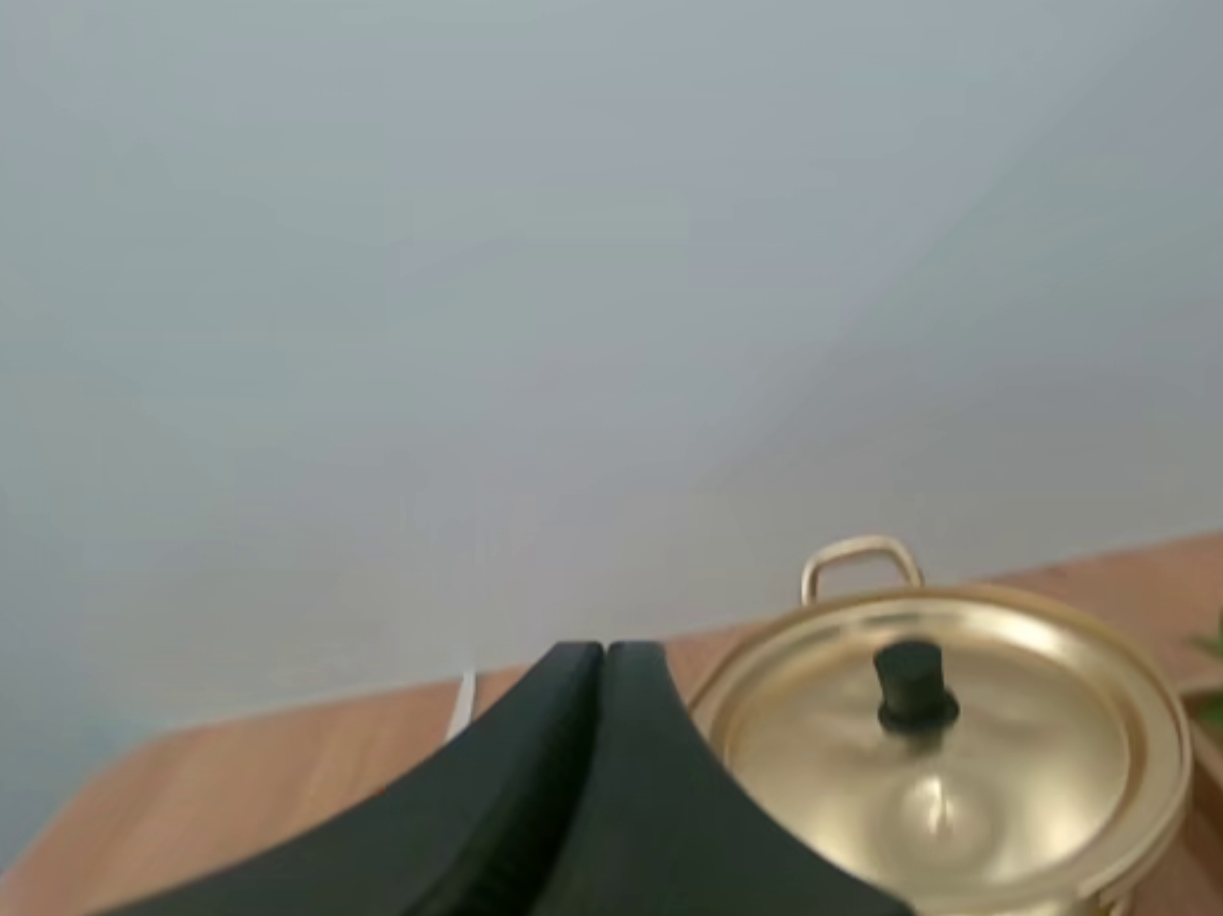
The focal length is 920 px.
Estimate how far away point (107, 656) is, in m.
0.514
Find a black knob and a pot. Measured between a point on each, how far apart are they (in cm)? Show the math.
Black knob: at (921, 704), depth ≈ 30.1 cm
Pot: at (968, 744), depth ≈ 29.5 cm
Offset across the image ≈ 1.8 cm
Depth offset = 30.1 - 29.5 = 0.6 cm
Distance = √(offset across the image² + depth offset²) = √(1.8² + 0.6²) = 1.9 cm
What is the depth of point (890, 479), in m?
0.498
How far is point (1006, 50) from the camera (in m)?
0.419
